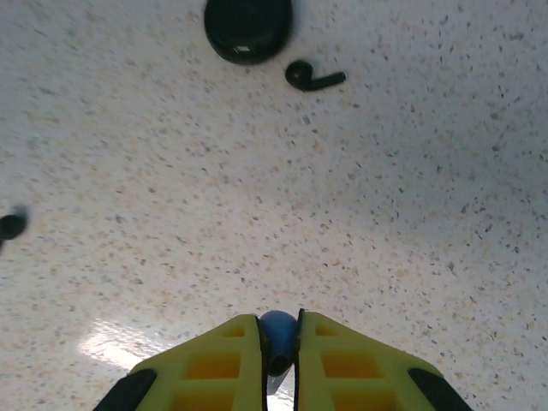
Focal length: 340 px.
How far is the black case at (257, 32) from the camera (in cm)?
18.2
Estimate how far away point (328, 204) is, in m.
0.19
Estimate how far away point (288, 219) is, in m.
0.19
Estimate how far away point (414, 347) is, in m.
0.18
